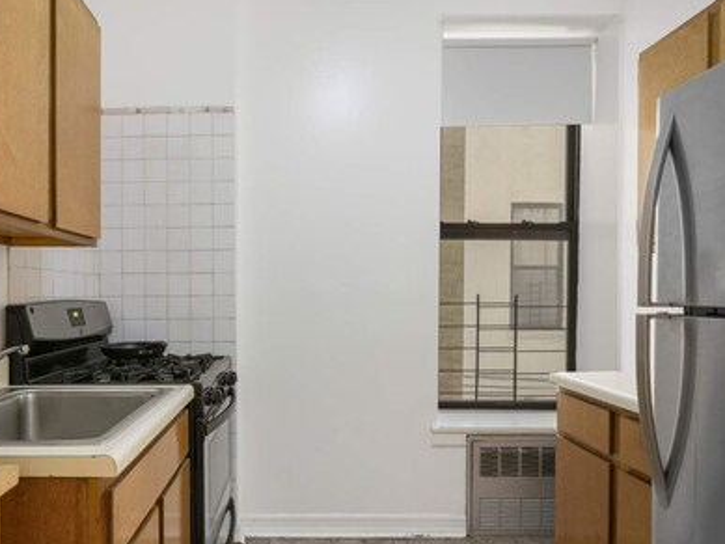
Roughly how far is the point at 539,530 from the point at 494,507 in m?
0.24

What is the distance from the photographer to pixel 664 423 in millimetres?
1320

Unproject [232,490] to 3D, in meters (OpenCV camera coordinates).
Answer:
(-0.57, 0.96, 2.54)

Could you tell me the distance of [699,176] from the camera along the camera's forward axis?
1225mm

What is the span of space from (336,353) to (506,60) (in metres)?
1.78

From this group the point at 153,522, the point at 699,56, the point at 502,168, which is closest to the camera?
the point at 153,522

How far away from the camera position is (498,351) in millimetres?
3423

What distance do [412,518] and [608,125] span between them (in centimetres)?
222

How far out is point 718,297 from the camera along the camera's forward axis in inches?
45.9

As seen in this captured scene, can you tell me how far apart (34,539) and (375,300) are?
6.71 feet

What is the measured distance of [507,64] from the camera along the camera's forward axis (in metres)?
3.28

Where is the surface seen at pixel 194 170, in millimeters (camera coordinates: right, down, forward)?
(-804, -482, 2798)

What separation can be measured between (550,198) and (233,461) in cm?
220

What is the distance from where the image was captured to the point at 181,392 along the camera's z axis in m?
1.76

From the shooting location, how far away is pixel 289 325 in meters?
2.92

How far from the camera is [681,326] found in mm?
1259

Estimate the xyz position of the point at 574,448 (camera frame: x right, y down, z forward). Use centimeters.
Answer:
(74, 62, 217)

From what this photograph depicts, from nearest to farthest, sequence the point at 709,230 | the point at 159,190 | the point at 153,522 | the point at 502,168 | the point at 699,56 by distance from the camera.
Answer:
the point at 709,230 < the point at 153,522 < the point at 699,56 < the point at 159,190 < the point at 502,168

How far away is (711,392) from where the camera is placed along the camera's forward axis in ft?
3.86

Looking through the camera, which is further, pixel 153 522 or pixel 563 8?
pixel 563 8

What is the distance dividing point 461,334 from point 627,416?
1576 mm

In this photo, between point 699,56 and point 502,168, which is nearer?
point 699,56
